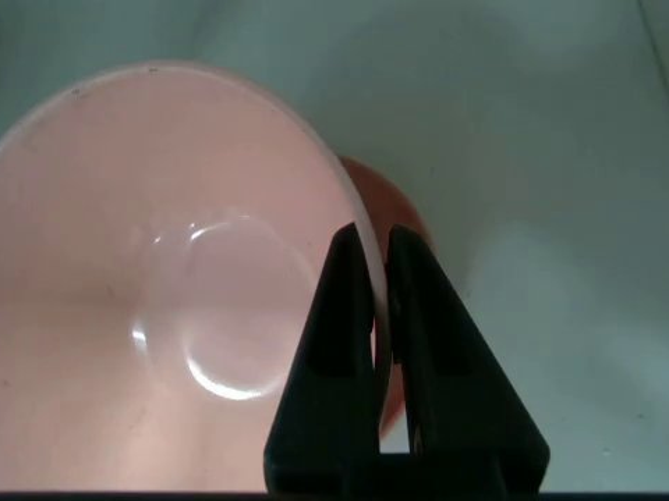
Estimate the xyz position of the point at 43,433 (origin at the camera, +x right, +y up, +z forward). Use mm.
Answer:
(-89, -56, 141)

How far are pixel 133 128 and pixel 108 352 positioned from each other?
0.258ft

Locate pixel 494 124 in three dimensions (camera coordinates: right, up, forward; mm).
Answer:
(72, 57, 204)

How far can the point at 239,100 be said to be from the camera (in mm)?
119

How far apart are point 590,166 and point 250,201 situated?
131mm

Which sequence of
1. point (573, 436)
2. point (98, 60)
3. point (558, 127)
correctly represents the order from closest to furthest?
point (573, 436) < point (558, 127) < point (98, 60)

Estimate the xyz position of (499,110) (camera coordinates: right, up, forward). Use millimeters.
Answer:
(76, 64, 207)

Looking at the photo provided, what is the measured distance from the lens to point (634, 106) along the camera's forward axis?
0.184m

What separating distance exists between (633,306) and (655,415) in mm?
33

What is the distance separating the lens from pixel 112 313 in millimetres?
163

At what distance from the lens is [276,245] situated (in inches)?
6.23

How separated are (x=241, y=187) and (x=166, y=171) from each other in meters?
0.024

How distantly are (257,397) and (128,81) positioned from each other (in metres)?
0.106

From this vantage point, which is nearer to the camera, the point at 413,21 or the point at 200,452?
the point at 200,452

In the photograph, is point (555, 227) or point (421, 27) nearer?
point (555, 227)

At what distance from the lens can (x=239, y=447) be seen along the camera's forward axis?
0.152 meters

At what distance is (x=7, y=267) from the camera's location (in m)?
0.140

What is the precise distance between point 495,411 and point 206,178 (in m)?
0.116

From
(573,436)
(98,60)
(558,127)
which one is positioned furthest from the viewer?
(98,60)

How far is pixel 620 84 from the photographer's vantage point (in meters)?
0.192

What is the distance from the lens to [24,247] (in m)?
0.142

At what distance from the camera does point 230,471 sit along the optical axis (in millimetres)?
149
